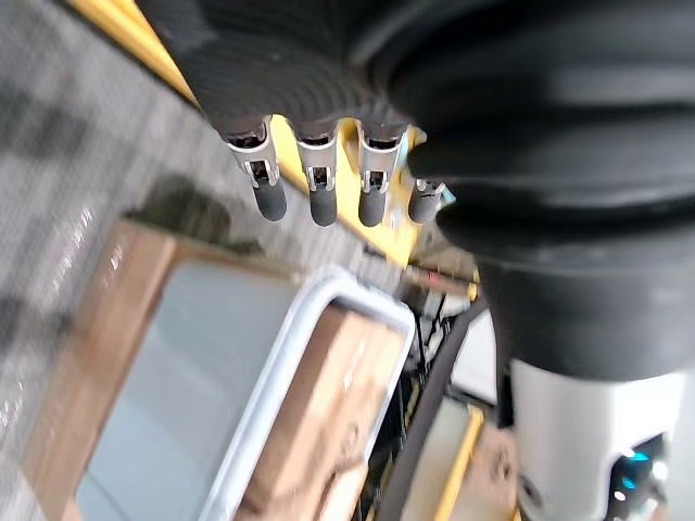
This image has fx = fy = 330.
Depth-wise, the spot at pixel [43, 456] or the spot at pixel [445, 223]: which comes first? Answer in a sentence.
The closer one is the spot at pixel [445, 223].
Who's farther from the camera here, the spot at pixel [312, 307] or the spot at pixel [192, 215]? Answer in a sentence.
The spot at pixel [192, 215] is further.
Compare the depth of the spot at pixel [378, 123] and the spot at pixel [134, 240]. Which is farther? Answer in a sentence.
I'd go with the spot at pixel [134, 240].
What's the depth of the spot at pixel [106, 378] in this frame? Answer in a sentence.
I'd say 50.7 centimeters.
